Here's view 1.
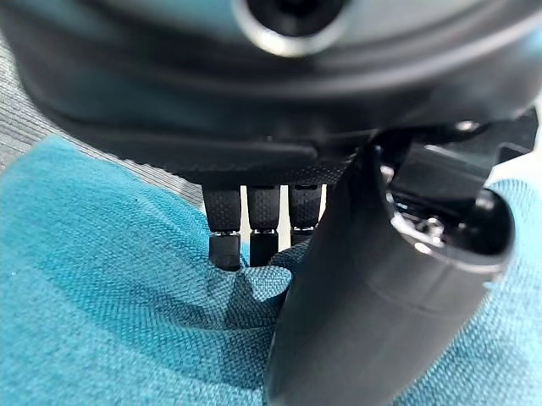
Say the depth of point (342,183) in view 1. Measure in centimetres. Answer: 7.6
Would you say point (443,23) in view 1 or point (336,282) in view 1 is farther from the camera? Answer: point (336,282) in view 1
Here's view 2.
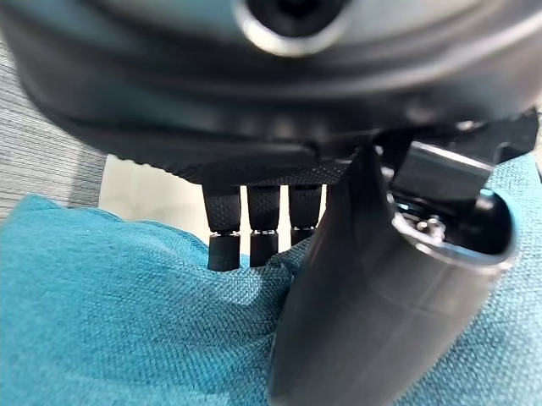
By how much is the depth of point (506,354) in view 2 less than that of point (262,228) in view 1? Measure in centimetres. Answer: 7.2
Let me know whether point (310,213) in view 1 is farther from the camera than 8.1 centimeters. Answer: Yep
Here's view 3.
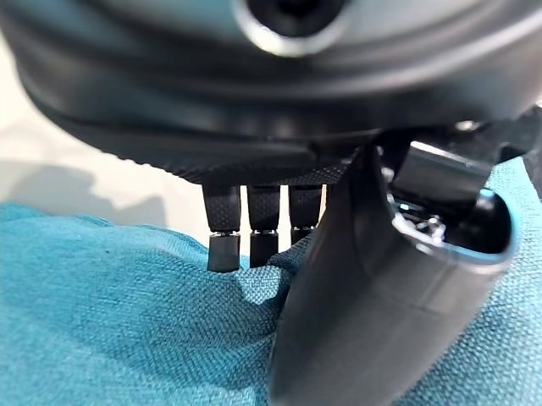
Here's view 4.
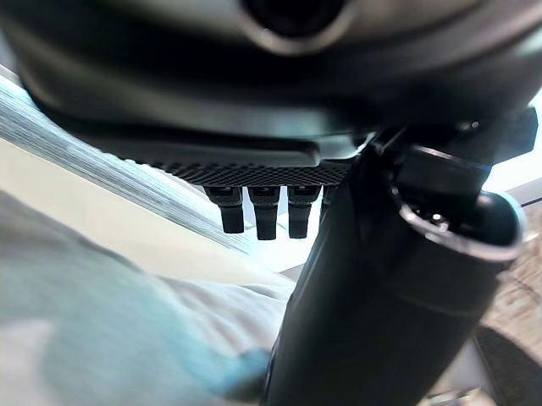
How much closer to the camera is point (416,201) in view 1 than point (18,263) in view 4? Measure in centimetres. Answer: 7.3
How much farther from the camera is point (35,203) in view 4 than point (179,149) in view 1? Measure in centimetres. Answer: 11.4
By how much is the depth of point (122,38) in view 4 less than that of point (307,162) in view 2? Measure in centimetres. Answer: 3.1
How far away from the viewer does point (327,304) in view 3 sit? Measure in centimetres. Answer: 7.4
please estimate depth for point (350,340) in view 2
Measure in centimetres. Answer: 7.1
